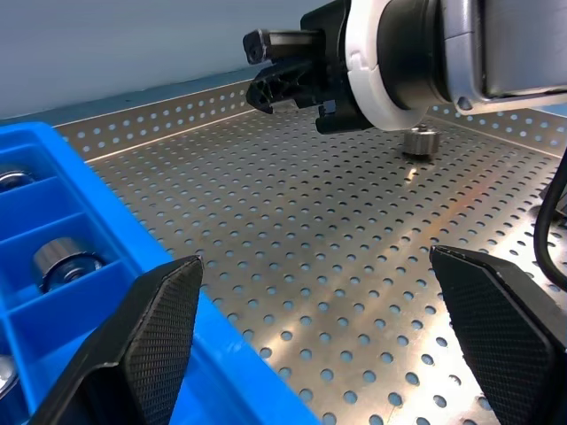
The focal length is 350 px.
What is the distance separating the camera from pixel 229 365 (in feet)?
0.357

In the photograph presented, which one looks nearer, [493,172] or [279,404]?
[279,404]

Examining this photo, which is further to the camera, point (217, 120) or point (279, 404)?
point (217, 120)

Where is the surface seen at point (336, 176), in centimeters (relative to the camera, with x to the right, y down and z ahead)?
(4.8, -3.5, 33.0)

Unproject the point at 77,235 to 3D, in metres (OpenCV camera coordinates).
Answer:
(-0.121, 0.013, 0.202)

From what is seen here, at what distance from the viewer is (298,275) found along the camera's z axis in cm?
23.0

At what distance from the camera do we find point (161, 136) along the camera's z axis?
391 mm

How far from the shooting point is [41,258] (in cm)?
17.7

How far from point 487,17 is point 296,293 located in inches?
6.57

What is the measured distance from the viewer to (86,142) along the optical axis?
0.341 metres

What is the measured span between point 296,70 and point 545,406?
14.6 centimetres

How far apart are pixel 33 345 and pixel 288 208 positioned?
18.8cm

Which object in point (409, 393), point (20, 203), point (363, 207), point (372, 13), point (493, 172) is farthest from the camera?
point (493, 172)

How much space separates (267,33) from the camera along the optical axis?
14.8 centimetres

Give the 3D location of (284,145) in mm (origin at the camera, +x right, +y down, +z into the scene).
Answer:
(0, -74, 380)

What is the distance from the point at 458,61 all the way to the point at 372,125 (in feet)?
0.167

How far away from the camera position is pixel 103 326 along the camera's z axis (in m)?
0.068

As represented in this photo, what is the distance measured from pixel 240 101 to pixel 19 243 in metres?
0.314

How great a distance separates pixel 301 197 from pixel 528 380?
0.799ft

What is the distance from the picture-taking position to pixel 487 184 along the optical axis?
32.2 centimetres

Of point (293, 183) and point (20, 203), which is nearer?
point (20, 203)

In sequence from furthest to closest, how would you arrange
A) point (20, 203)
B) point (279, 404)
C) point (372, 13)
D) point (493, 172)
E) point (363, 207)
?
point (493, 172), point (363, 207), point (20, 203), point (372, 13), point (279, 404)

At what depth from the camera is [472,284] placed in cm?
8.4
